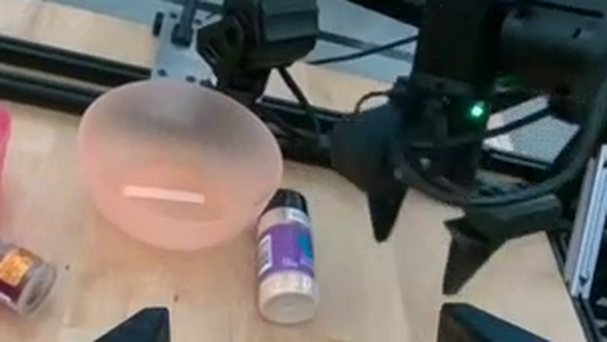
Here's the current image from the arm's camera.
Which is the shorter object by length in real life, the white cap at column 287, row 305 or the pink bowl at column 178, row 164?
the white cap
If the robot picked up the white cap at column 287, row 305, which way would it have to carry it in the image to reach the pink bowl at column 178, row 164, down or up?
up
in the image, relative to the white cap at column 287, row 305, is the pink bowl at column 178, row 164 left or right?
left
